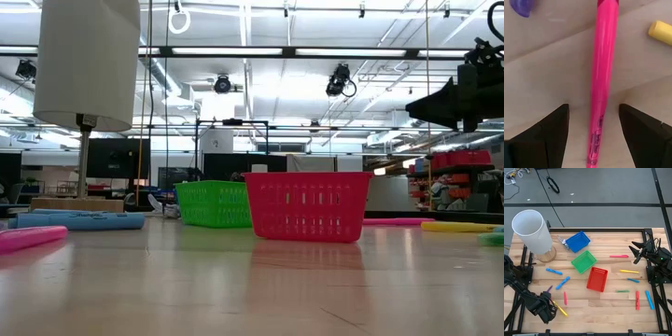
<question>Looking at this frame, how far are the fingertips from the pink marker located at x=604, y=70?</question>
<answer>3.7 centimetres.</answer>
